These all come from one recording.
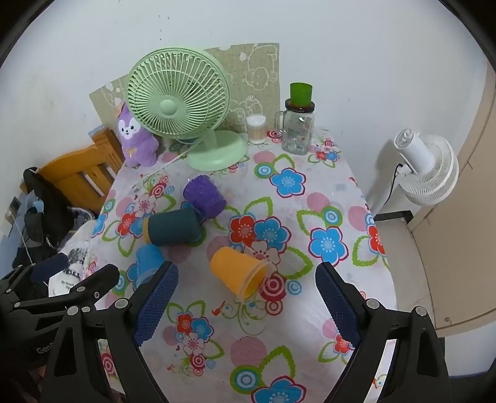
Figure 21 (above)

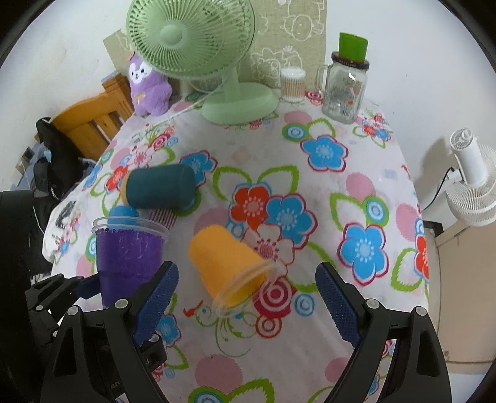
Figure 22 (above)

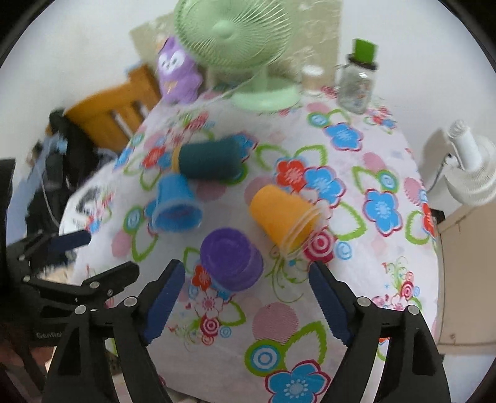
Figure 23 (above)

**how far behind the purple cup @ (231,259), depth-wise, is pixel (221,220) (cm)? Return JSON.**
{"answer_cm": 11.1}

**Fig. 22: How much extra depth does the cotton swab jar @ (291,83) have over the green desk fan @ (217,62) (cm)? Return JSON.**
{"answer_cm": 11.3}

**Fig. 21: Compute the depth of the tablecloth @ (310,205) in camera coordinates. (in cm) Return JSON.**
{"answer_cm": 39.8}

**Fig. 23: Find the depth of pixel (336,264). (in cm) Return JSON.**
{"answer_cm": 23.6}

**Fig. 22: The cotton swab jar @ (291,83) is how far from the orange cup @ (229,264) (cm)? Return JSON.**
{"answer_cm": 38.1}

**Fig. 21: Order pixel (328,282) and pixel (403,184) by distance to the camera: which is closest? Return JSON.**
{"answer": "pixel (328,282)"}

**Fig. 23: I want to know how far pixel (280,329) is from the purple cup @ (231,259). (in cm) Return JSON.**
{"answer_cm": 12.5}

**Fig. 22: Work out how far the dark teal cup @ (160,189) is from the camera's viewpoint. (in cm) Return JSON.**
{"answer_cm": 24.2}

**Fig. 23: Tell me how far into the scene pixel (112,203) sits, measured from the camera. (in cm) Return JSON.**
{"answer_cm": 34.8}

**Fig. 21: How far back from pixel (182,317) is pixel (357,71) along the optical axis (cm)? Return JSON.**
{"answer_cm": 9.6}

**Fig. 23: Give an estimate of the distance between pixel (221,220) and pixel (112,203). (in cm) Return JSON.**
{"answer_cm": 26.9}

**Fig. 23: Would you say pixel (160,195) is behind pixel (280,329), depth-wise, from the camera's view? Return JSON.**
{"answer": true}

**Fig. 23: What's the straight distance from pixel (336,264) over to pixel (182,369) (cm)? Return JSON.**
{"answer_cm": 27.0}

